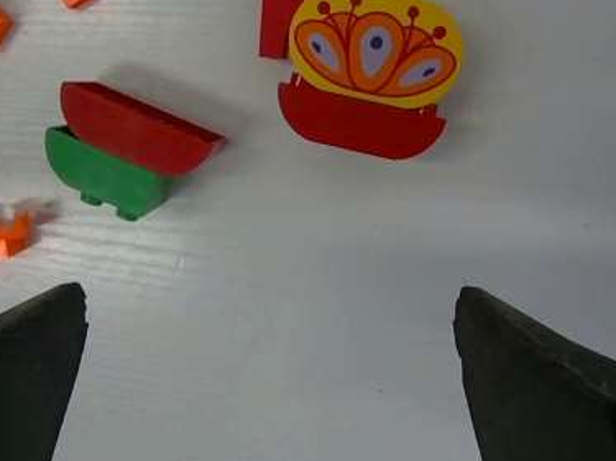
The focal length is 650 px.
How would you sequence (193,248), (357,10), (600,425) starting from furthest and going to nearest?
(193,248), (357,10), (600,425)

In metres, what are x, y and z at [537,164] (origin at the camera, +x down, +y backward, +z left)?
(-0.027, -0.269, -0.095)

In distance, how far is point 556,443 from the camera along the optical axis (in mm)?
92

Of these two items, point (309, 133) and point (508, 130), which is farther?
point (508, 130)

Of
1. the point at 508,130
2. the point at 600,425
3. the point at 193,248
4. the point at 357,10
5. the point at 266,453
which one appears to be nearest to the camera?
the point at 600,425

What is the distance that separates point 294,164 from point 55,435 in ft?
0.551

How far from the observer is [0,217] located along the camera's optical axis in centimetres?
29.0

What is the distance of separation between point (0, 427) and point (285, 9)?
0.188 metres

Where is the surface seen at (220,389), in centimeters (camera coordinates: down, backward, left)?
(7.5, -30.2, 4.1)

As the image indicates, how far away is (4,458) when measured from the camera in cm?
10.8

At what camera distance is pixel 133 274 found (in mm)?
292

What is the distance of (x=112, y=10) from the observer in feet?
0.873

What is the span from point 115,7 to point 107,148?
6.4 centimetres

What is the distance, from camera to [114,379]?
30.5 cm

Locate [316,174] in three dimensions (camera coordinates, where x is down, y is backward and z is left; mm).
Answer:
(-24, -276, -3)

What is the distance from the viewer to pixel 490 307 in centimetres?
12.6

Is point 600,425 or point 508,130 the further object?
point 508,130

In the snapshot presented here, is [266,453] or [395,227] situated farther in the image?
[266,453]

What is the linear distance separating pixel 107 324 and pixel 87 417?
0.051 metres

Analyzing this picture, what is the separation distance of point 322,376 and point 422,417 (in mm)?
50

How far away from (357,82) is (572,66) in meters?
0.092

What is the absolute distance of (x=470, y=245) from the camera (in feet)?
0.916

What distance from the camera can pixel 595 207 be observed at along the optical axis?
272 millimetres
